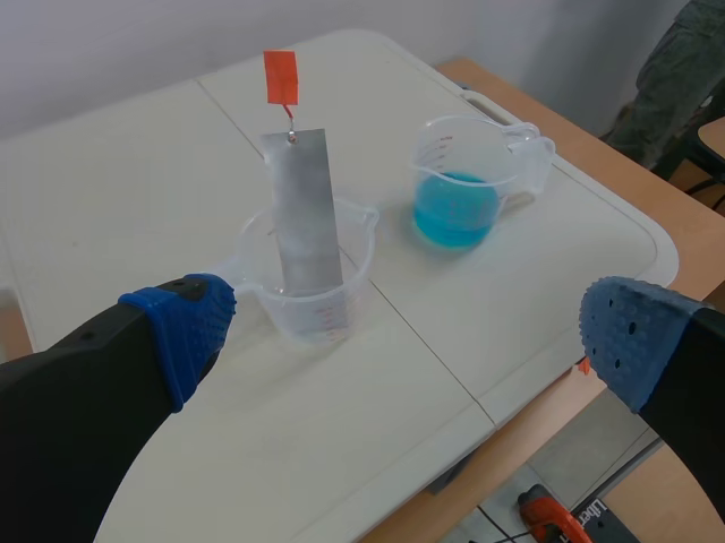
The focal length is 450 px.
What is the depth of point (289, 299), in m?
0.279
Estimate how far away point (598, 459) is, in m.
1.169
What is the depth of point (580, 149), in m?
0.860
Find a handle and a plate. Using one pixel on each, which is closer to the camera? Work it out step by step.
Handle: pixel (279, 77), depth ≈ 28.8 cm
Plate: pixel (303, 209), depth ≈ 31.9 cm
Comparison: 28.8 < 31.9
Closer: handle
